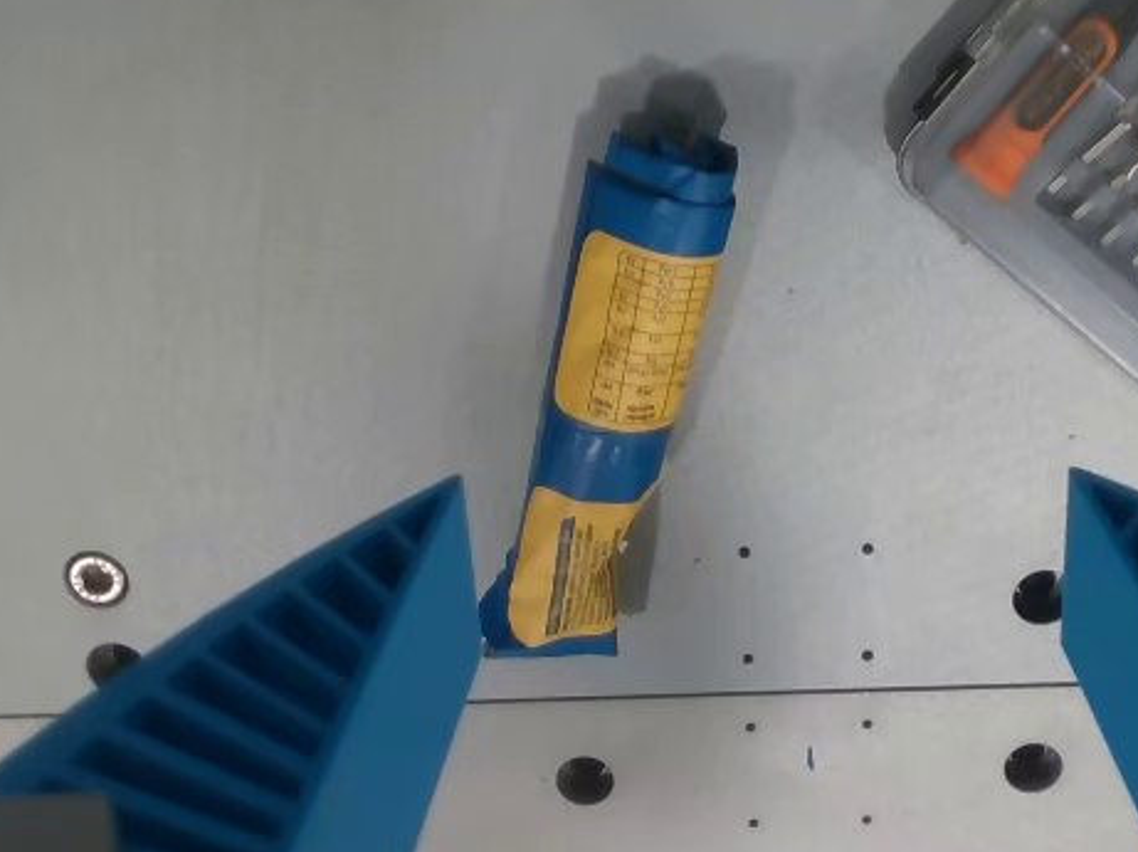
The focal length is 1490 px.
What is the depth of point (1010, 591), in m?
0.442
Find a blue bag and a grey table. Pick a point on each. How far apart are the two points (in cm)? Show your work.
Blue bag: pixel (620, 381), depth ≈ 37.5 cm
Grey table: pixel (230, 183), depth ≈ 38.4 cm
Difference in the image plane ≈ 11.2 cm
Depth difference = 38.4 - 37.5 = 0.9 cm
Total distance = √(difference in the image plane² + depth difference²) = √(11.2² + 0.9²) = 11.2 cm
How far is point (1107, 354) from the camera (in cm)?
40.0
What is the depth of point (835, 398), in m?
0.414
